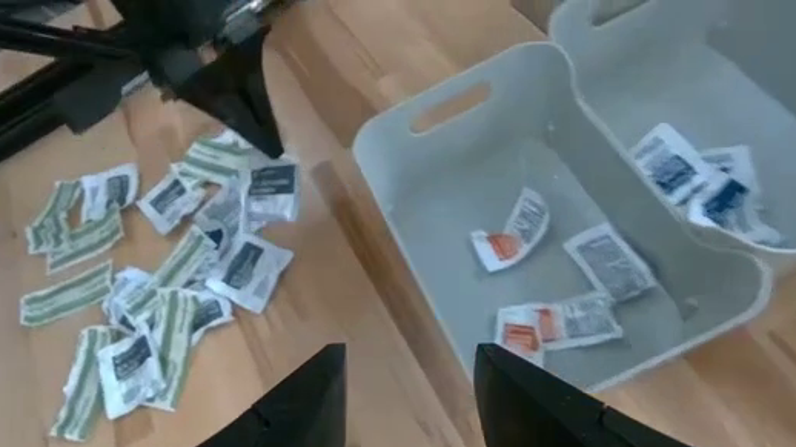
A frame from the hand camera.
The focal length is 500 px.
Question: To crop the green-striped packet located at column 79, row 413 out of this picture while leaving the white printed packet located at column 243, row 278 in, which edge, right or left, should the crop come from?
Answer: left

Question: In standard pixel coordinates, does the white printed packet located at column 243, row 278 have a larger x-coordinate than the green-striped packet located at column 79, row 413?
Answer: yes

